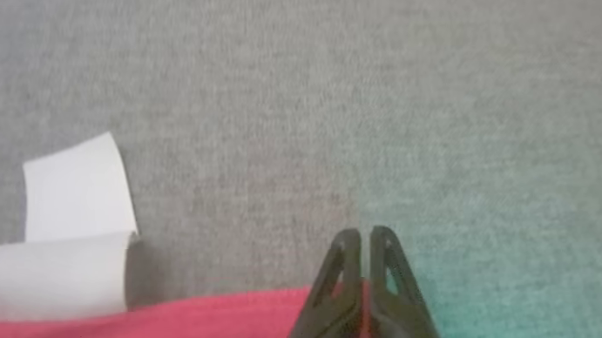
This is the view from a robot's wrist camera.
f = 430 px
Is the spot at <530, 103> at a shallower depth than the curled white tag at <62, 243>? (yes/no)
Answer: No.
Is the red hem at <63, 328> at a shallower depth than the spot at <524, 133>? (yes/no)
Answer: Yes.
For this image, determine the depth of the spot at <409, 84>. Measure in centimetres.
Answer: Around 13.7 centimetres.
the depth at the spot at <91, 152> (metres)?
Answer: Maybe 0.129 metres.
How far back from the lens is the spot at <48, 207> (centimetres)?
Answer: It's 12.0 centimetres away.
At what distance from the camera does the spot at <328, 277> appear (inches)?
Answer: Estimated at 3.4 inches.
